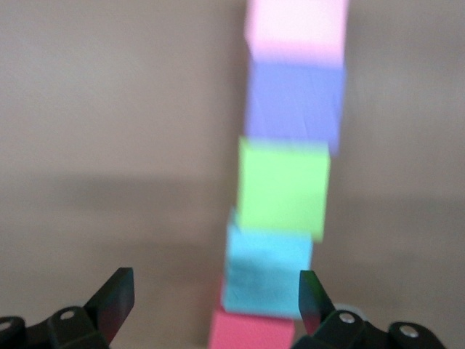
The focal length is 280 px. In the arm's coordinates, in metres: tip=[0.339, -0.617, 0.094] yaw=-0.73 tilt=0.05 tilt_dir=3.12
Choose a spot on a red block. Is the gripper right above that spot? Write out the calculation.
Red block: at (251, 335)
Spot straight below the gripper: (227, 233)
Error right in the picture: about 0.020 m
Error up in the picture: about -0.060 m
Picture right, in the arm's axes = (cos(yaw), sin(yaw)) = (cos(-0.73), sin(-0.73)) = (0.745, -0.667)
Picture up, in the arm's axes = (-sin(yaw), cos(yaw)) = (0.667, 0.745)
Move = error right * picture right + error up * picture up = 0.020 * (0.745, -0.667) + (-0.060) * (0.667, 0.745) = (-0.025, -0.058) m
Goal = tip + move = (0.339, -0.617) + (-0.025, -0.058) = (0.314, -0.675) m
Distance to move = sqrt((-0.025)^2 + (-0.058)^2) = 0.063 m
Lined up (within 0.02 m)? 0.063 >= 0.02, so no
